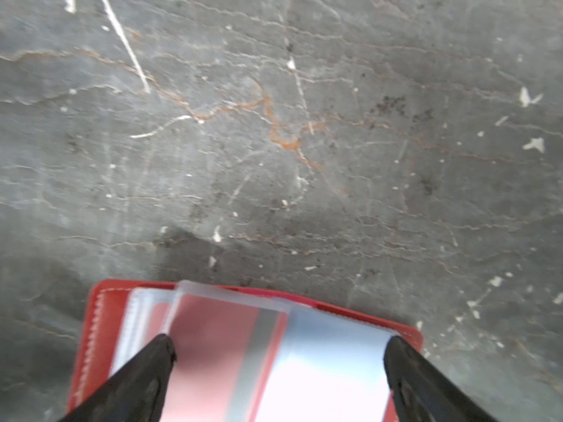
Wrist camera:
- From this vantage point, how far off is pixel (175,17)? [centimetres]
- 12.4 cm
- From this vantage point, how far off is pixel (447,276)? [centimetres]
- 13.0 cm
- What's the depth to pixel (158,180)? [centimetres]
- 12.6 cm
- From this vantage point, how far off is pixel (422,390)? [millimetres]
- 71 mm
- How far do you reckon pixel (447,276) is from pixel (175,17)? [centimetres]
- 19.5 cm
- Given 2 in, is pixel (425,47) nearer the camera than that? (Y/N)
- N
